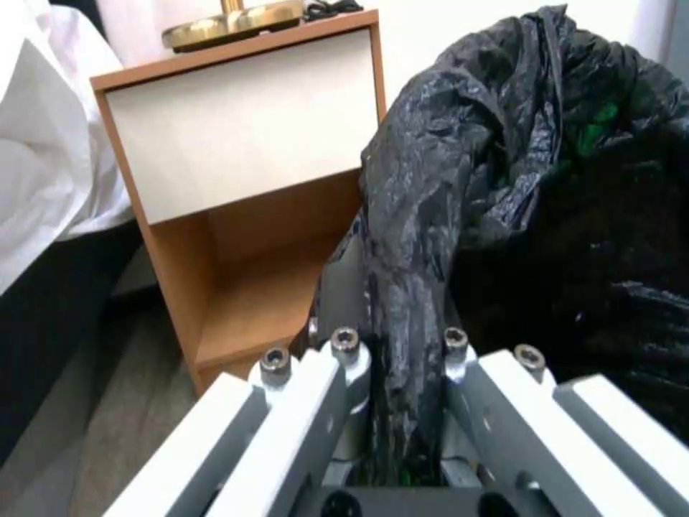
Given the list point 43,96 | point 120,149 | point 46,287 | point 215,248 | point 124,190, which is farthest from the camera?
point 215,248

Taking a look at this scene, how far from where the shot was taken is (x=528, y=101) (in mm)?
160

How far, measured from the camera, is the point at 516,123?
159 millimetres

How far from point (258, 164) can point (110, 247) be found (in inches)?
11.62

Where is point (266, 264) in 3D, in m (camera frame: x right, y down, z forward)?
(-0.181, 0.010, 0.835)

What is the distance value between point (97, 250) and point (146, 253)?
362mm

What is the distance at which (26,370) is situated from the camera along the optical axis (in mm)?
392

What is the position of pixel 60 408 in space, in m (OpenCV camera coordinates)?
(-0.451, 0.178, 0.557)

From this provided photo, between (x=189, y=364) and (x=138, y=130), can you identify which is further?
(x=189, y=364)

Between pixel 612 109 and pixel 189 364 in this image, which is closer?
pixel 612 109

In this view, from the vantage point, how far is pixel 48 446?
498 mm

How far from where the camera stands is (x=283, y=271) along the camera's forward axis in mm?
802

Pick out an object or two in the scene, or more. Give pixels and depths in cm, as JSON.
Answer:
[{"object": "crinkly black bag", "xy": [517, 180], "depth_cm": 16.0}]

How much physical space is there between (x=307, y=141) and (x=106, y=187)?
33.0 centimetres

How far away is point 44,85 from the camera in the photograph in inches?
11.79

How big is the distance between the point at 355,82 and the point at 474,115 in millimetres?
384

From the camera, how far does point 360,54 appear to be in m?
0.486

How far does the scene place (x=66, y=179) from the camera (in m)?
0.363
